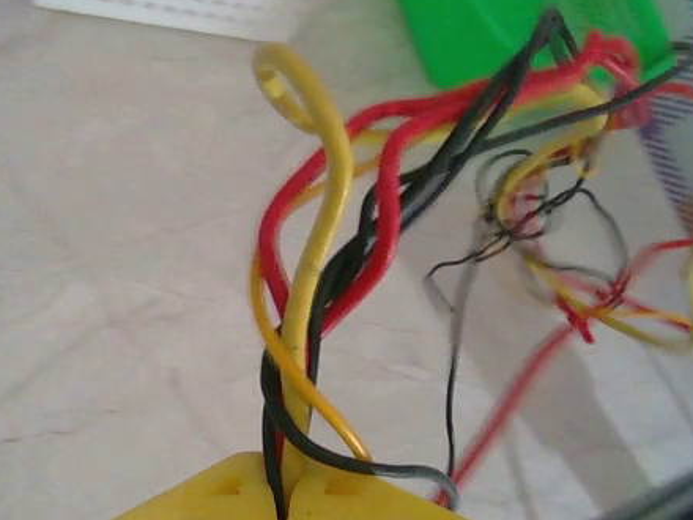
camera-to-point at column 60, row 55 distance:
37.4 cm
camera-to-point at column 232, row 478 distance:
8.1 cm
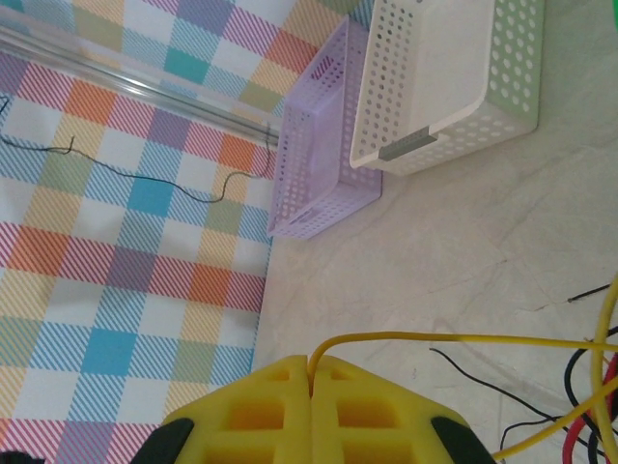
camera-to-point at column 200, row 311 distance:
87.0 cm
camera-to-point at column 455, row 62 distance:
47.6 cm
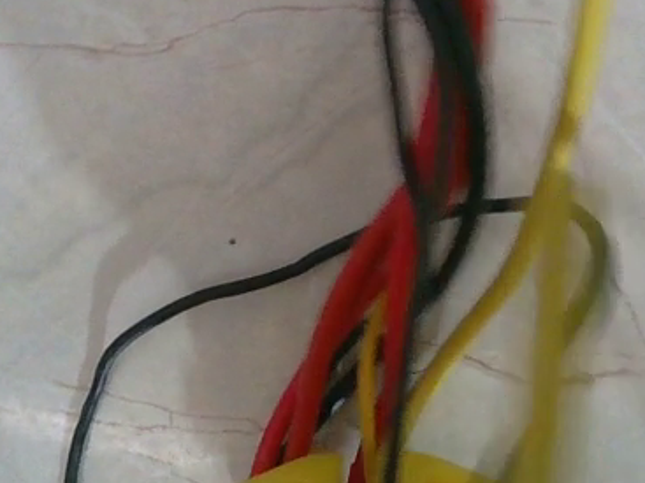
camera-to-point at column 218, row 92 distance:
9.3 cm
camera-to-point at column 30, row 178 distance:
9.8 cm
